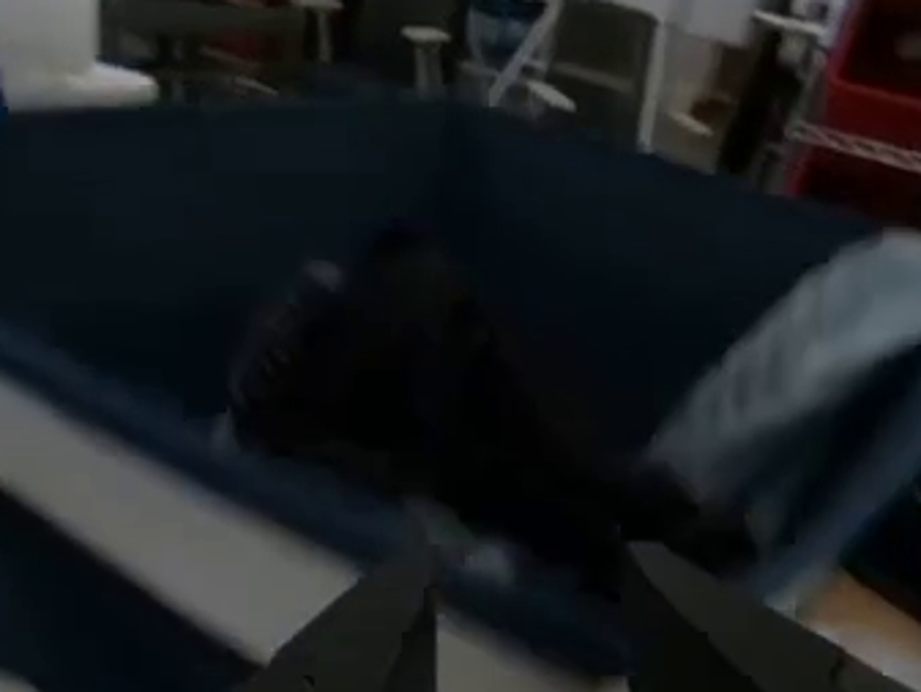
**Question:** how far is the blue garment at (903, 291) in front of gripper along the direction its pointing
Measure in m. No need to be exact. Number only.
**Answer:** 0.23

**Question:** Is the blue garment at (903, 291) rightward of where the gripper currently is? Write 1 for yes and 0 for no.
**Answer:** 1

